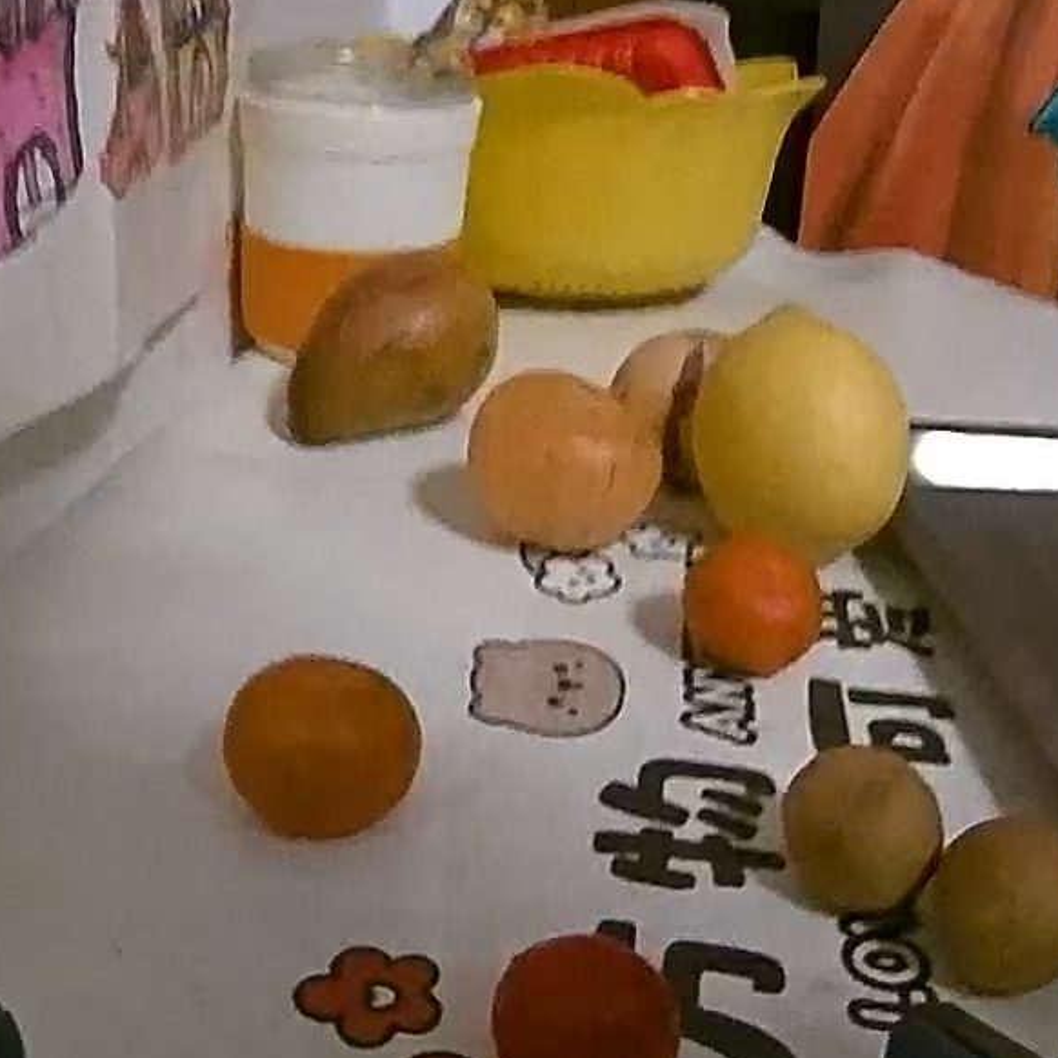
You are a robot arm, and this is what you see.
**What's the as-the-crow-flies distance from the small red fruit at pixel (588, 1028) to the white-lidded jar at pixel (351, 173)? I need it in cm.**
about 33.1 centimetres

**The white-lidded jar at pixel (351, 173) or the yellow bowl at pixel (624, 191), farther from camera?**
the yellow bowl

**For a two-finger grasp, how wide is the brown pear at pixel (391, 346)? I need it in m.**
about 0.063 metres

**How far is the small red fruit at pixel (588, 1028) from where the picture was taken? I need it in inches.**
about 6.7 inches

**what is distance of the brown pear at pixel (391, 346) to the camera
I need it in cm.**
about 38.1 centimetres

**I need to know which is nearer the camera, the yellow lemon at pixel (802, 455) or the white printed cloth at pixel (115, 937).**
the white printed cloth

